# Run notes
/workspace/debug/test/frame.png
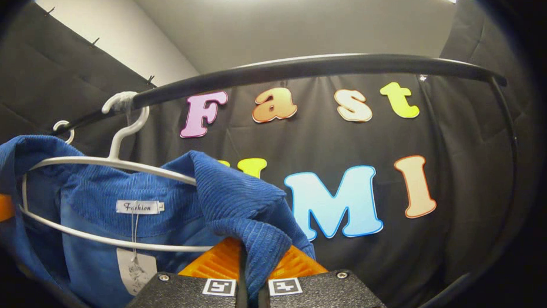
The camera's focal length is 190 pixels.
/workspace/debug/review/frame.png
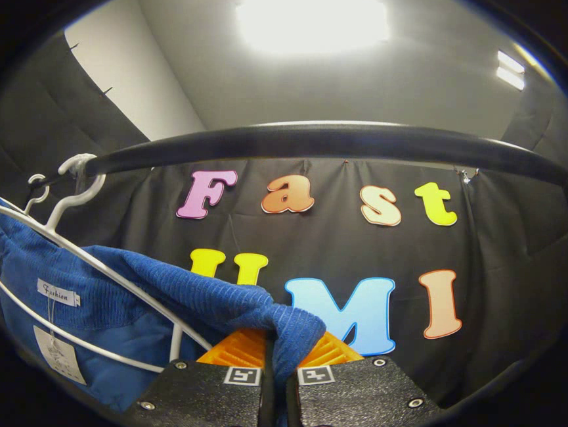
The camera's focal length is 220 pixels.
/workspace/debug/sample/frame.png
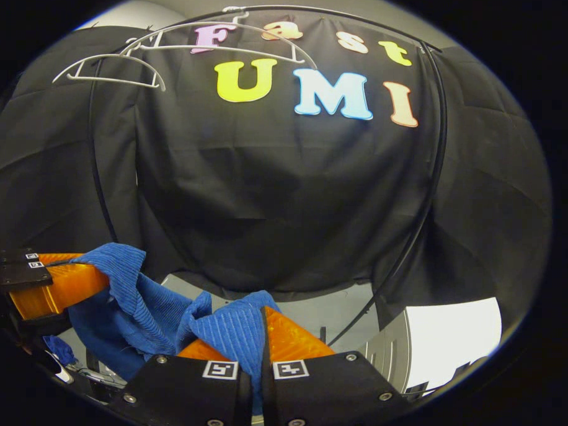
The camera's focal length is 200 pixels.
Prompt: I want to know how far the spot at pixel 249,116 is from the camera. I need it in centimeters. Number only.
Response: 75.6

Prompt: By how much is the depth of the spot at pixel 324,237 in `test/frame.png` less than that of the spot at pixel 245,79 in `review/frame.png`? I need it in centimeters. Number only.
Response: 91.7

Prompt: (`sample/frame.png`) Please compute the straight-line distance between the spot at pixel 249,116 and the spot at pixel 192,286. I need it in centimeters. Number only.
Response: 109.0

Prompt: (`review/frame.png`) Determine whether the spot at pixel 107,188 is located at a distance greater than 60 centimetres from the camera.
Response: yes

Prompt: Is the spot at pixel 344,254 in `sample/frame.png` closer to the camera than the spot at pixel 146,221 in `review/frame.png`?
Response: no

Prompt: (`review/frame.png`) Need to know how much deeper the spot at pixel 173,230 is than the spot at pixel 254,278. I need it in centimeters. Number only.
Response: 15.5

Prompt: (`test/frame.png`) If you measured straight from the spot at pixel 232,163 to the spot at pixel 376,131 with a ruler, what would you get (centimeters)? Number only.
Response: 63.9

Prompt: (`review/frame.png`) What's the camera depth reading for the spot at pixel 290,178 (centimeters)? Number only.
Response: 93.1

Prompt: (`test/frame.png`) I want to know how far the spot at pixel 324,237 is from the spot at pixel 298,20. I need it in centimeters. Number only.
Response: 201.2

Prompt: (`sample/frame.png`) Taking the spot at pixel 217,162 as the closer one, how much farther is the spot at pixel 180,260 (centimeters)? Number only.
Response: 19.9

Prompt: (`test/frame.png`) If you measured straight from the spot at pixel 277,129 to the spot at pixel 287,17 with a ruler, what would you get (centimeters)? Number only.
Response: 151.1

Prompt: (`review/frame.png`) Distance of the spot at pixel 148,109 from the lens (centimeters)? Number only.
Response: 128.7

